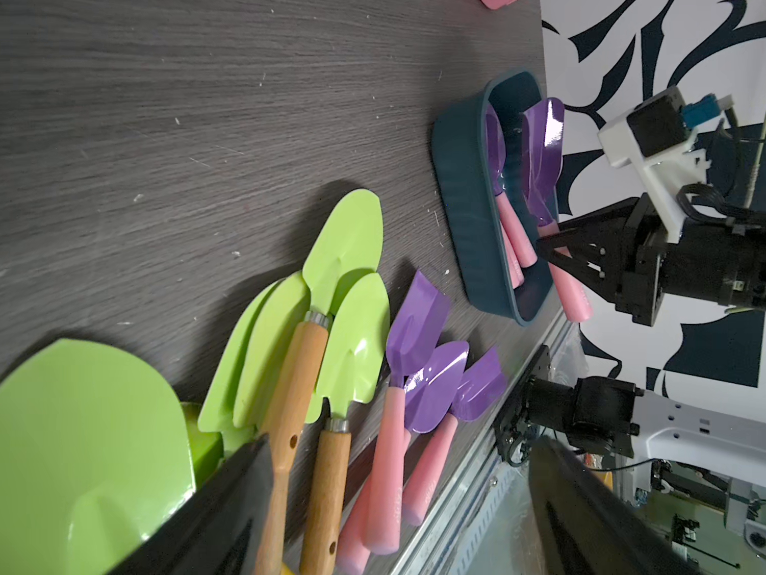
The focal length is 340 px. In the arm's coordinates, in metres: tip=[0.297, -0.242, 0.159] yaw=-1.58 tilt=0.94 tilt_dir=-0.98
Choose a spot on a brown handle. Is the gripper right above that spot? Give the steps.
Brown handle: pixel (319, 550)
Where the gripper would land: (215, 374)
Error right in the image ≈ 0.055 m
Error up in the image ≈ -0.109 m
Image right, in the arm's axes = (cos(yaw), sin(yaw)) = (cos(-1.58), sin(-1.58)) = (-0.009, -1.000)
Image up, in the arm's axes = (-sin(yaw), cos(yaw)) = (1.000, -0.009)
Move = error right * image right + error up * image up = 0.055 * (-0.009, -1.000) + (-0.109) * (1.000, -0.009) = (-0.109, -0.054) m
Target = tip + move = (0.297, -0.242) + (-0.109, -0.054) = (0.188, -0.296) m
Distance to move = sqrt((-0.109)^2 + (-0.054)^2) = 0.122 m
Lined up (within 0.02 m)? 0.122 >= 0.02, so no
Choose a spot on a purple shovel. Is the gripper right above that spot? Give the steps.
Purple shovel: pixel (482, 386)
Where the gripper would land: (215, 374)
Error right in the image ≈ 0.303 m
Error up in the image ≈ -0.078 m
Image right, in the arm's axes = (cos(yaw), sin(yaw)) = (cos(-1.58), sin(-1.58)) = (-0.009, -1.000)
Image up, in the arm's axes = (-sin(yaw), cos(yaw)) = (1.000, -0.009)
Move = error right * image right + error up * image up = 0.303 * (-0.009, -1.000) + (-0.078) * (1.000, -0.009) = (-0.081, -0.302) m
Target = tip + move = (0.297, -0.242) + (-0.081, -0.302) = (0.216, -0.544) m
Distance to move = sqrt((-0.081)^2 + (-0.302)^2) = 0.313 m
Lined up (within 0.02 m)? 0.313 >= 0.02, so no
